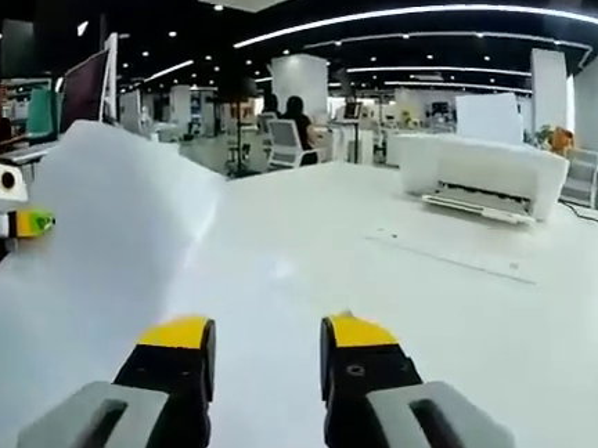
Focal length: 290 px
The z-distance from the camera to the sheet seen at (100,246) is 19.3 cm.
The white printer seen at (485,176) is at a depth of 56.3 cm.
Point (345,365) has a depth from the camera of 7.9 cm.
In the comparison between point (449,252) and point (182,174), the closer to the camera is point (182,174).
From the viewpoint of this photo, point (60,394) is 13.1 cm away.
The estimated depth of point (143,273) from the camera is 18.7 cm.
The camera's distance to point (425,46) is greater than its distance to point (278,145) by 138.5 cm.
